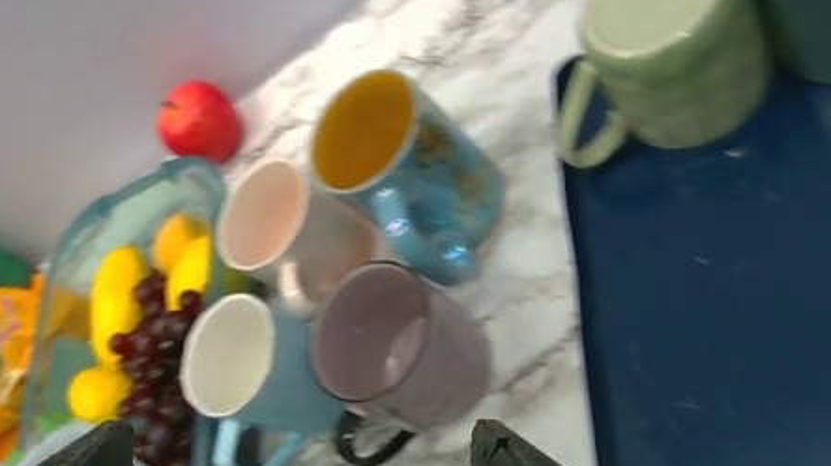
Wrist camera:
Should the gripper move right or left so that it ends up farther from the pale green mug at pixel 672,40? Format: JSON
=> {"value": "left"}
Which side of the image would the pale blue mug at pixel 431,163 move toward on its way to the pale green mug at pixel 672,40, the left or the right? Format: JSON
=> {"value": "right"}
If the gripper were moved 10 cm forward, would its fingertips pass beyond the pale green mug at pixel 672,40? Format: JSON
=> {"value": false}
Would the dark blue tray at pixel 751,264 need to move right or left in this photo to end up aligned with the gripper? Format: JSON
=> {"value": "left"}
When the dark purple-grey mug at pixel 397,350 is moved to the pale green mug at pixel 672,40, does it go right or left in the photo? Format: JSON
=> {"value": "right"}
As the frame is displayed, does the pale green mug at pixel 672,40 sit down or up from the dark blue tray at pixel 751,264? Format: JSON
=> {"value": "up"}
